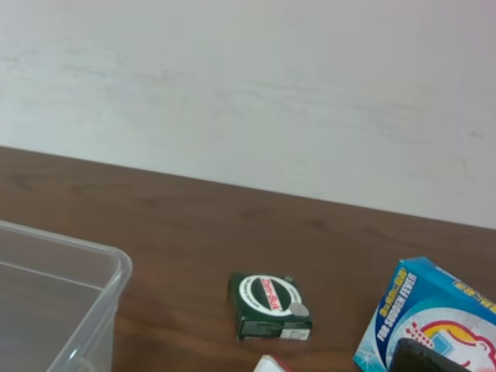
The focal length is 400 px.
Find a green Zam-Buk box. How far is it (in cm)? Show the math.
Pixel: (272, 314)
Opposite edges: (234, 305), (305, 307)
Size in the image = √((305 − 234)² + (307 − 305)²) = 71 px
Real size ≈ 6.2 cm
Depth = focal length × real size ÷ size in the image = 400 × 6.2 ÷ 71 = 34.9 cm
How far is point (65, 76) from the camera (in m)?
0.592
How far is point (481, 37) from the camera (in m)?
0.466
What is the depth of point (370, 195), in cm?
57.7
